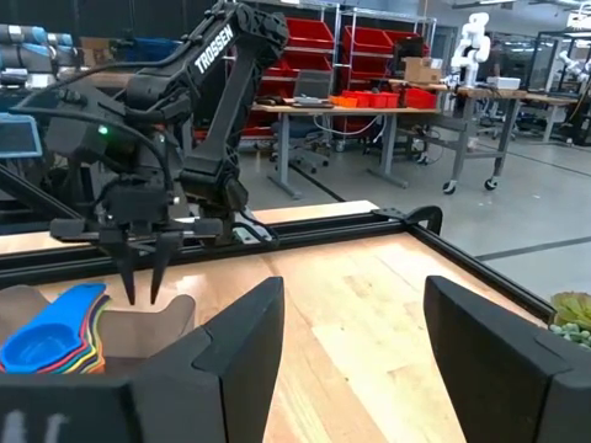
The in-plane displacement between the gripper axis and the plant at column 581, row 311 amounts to 26.7 centimetres right and 17.5 centimetres down.
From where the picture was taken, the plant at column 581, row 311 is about 41.0 centimetres away.
